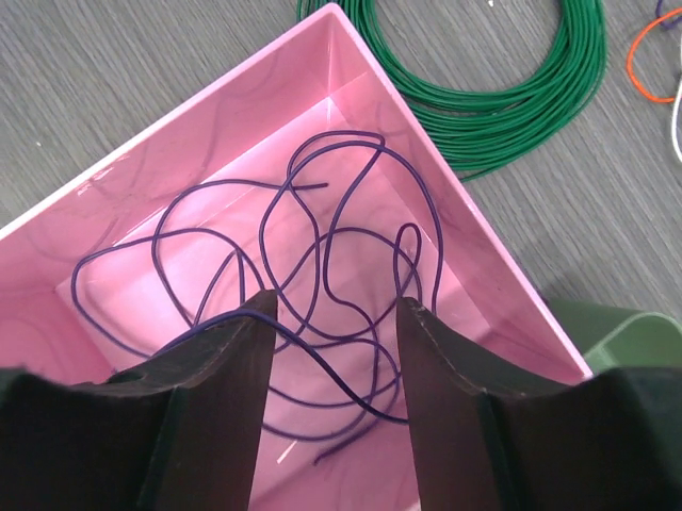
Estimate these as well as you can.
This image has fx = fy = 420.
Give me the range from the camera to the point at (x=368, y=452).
~17.9 centimeters
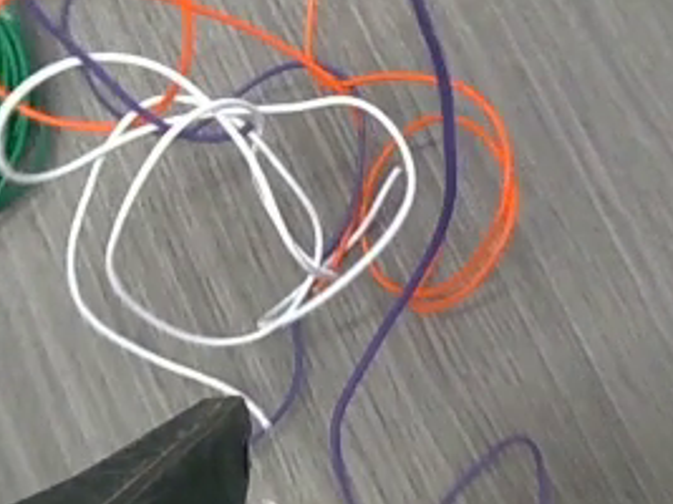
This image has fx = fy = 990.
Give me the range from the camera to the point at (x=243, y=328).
~28.4 centimeters
